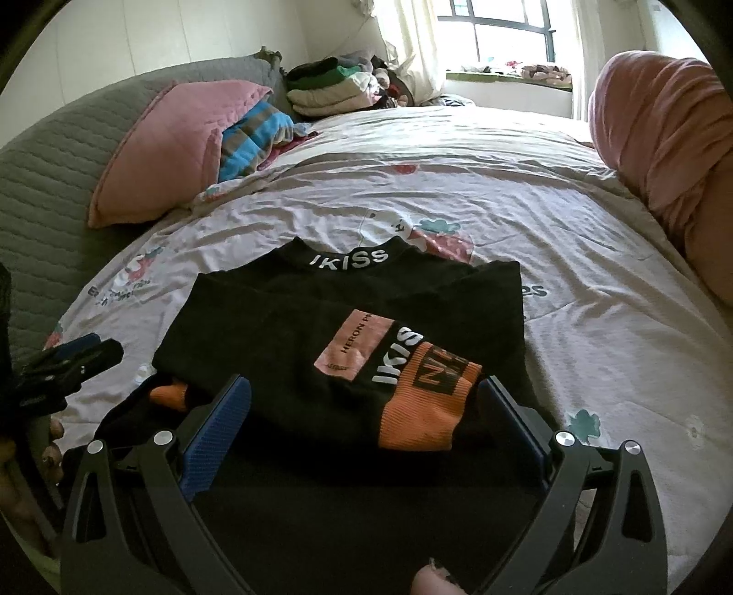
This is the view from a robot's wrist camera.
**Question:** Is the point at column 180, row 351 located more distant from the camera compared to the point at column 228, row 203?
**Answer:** No

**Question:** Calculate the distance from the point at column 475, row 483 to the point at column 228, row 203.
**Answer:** Approx. 0.662 m

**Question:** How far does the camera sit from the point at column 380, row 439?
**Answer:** Approx. 0.160 m

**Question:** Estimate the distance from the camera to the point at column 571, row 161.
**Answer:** Approx. 0.508 m

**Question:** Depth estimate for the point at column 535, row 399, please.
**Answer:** Approx. 0.164 m

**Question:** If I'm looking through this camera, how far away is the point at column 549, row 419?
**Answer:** Approx. 0.151 m

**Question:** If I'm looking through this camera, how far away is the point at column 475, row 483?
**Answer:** Approx. 0.139 m

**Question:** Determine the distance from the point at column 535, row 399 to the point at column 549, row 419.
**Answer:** Approx. 0.019 m

